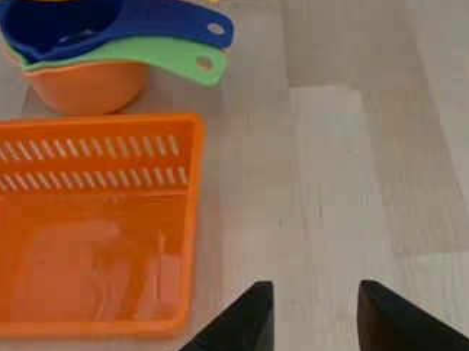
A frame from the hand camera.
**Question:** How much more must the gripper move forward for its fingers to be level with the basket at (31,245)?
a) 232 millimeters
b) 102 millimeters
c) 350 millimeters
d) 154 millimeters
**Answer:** d

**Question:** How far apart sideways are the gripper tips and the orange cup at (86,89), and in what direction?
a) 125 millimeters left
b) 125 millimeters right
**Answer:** a

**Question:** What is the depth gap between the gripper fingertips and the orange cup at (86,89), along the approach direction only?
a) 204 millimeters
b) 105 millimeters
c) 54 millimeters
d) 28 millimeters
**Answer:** a

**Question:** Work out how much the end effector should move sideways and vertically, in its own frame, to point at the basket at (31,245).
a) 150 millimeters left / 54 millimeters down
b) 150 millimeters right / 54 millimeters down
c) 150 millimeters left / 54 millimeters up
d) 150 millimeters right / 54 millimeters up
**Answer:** a

